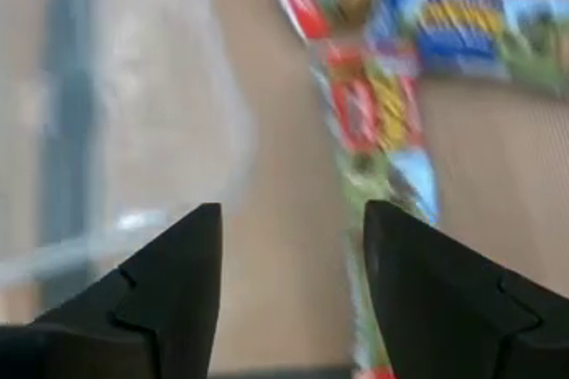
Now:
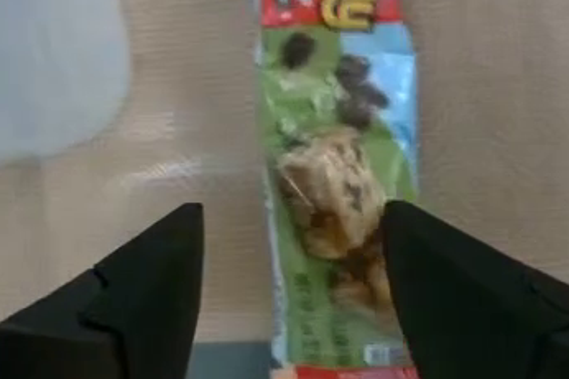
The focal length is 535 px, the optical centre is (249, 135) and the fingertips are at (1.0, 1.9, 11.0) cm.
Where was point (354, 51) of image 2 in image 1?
[396, 163]
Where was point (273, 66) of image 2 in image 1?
[349, 170]
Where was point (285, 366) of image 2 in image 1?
[367, 370]
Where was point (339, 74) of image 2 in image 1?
[389, 179]
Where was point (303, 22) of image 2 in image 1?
[366, 146]
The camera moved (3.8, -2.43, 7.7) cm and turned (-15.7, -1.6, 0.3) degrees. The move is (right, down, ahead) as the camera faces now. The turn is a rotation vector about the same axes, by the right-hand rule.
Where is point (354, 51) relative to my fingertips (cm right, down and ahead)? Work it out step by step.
In image 1: (396, 163)
Lens distortion: small
With the camera's turn undone = (396, 163) rotated by (15.7, 1.6, -0.3) degrees = (416, 13)
Shift in x = 416 - 354 = 62 px
Pixels from centre = 416 - 249 = 167 px
Depth = (focal length · move right - pixels from centre · move ahead) / shift = (535 · 3.8 - 167 · 7.7) / 62 = (2033 - 1285.9) / 62 = 747.1 / 62 = 12.1 cm
Right of the camera = (x - centre x) · depth / focal length = (354 - 249) · 12.1 / 535 = 2.4 cm
Down from the camera = (y - centre y) · depth / focal length = (51 - 135) · 12.1 / 535 = -1.9 cm
Offset = (right, down, depth) - fingertips = (2.4, -1.9, 12.1) - (1.0, 1.9, 11.0) = (1.4, -3.8, 1.1) cm
Between the fingers? no
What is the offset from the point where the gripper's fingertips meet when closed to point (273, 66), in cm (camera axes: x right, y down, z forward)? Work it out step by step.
In image 1: (349, 170)
Lens distortion: small
With the camera's turn undone = (349, 170) rotated by (15.7, 1.6, -0.3) degrees = (367, 21)
Shift in x = 367 - 273 = 94 px
Pixels from centre = 367 - 249 = 118 px
Depth = (focal length · move right - pixels from centre · move ahead) / shift = (535 · 3.8 - 118 · 7.7) / 94 = (2033 - 908.6) / 94 = 1124.4 / 94 = 12.0 cm
Right of the camera = (x - centre x) · depth / focal length = (273 - 249) · 12.0 / 535 = 0.5 cm
Down from the camera = (y - centre y) · depth / focal length = (66 - 135) · 12.0 / 535 = -1.5 cm
Offset = (right, down, depth) - fingertips = (0.5, -1.5, 12.0) - (1.0, 1.9, 11.0) = (-0.5, -3.4, 1.0) cm
Between the fingers? no
